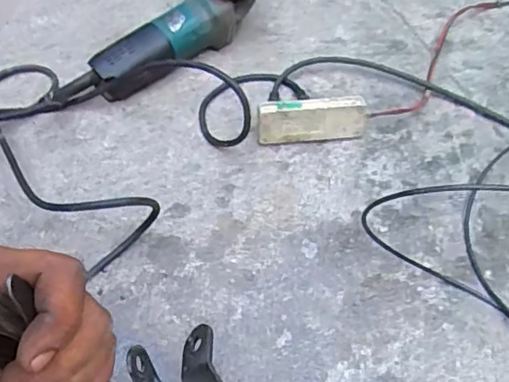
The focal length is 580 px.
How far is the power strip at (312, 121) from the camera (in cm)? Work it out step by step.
Opposite edges: (257, 124), (366, 118)
Real span ≈ 13.6 cm
Apparent span = sqrt((366 - 257)^2 + (124 - 118)^2) = 109 px
Depth = focal length * real span / apparent span = 580 * 13.6 / 109 = 72.4 cm
